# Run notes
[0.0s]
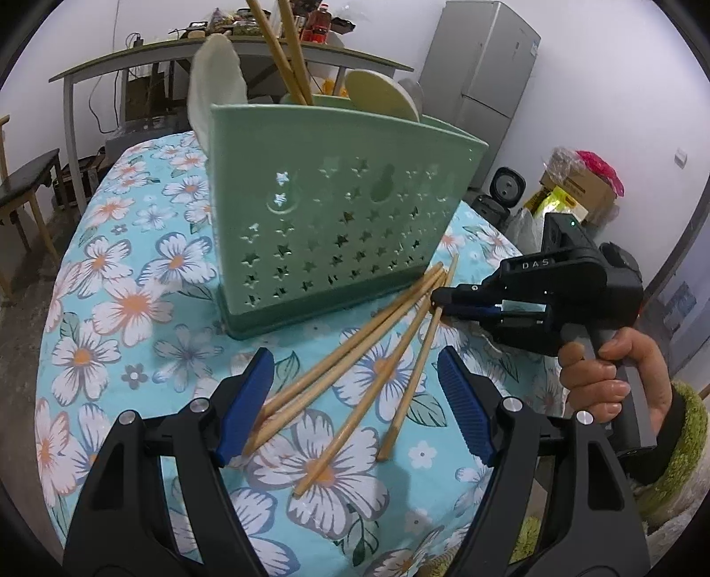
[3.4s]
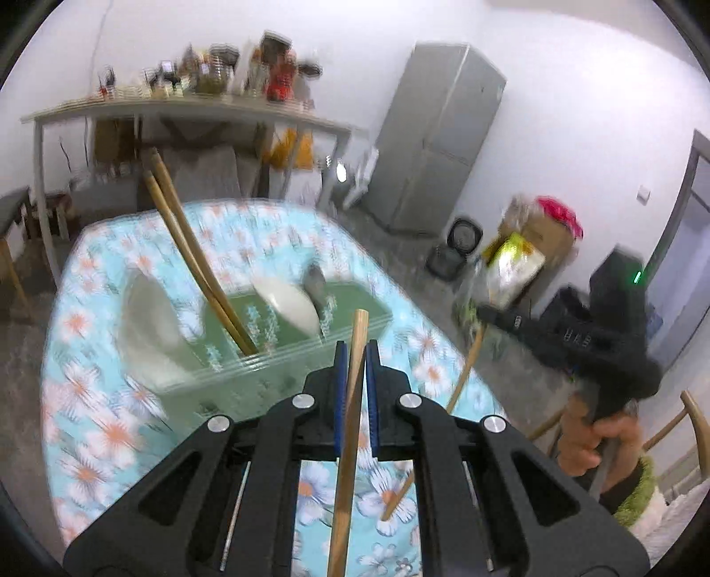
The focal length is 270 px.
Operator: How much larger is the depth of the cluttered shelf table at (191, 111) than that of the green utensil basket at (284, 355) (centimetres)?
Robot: 39.4 centimeters
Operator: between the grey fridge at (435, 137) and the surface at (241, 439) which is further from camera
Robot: the grey fridge at (435, 137)
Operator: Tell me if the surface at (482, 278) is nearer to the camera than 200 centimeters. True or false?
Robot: true
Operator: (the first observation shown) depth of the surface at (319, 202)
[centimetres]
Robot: 13.2 centimeters
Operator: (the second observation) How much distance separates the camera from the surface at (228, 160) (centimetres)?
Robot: 114.2 centimeters
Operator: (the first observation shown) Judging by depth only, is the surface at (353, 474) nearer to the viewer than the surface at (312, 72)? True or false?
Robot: true
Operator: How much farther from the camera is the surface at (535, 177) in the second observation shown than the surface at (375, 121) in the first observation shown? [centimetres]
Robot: 152.0 centimeters
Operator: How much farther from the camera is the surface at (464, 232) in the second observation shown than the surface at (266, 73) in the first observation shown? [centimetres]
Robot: 55.2 centimeters
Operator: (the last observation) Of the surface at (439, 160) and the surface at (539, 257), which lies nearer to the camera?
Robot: the surface at (539, 257)
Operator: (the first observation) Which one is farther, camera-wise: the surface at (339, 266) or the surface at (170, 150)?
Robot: the surface at (170, 150)
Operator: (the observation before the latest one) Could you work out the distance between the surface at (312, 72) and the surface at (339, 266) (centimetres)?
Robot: 198.7 centimeters
